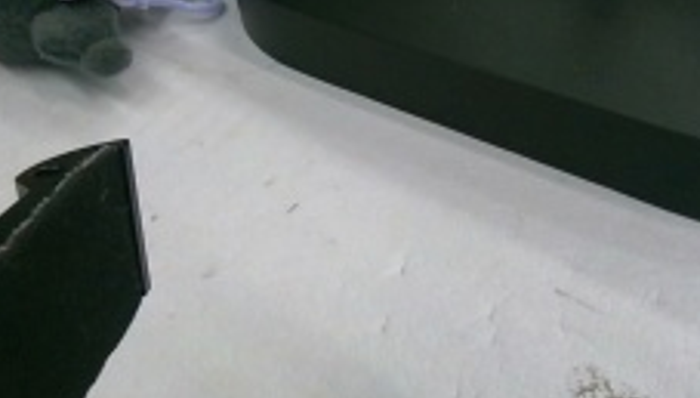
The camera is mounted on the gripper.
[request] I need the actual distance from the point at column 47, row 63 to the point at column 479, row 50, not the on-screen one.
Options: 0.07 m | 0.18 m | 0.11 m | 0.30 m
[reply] 0.18 m
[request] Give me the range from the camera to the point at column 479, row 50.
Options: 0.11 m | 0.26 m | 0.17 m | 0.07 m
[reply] 0.26 m
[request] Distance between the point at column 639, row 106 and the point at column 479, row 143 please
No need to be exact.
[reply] 0.06 m
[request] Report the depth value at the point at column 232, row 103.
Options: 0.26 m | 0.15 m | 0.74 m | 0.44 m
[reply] 0.26 m
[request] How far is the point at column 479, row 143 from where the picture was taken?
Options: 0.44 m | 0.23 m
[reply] 0.23 m
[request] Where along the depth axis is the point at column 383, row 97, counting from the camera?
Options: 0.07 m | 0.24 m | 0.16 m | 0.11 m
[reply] 0.24 m
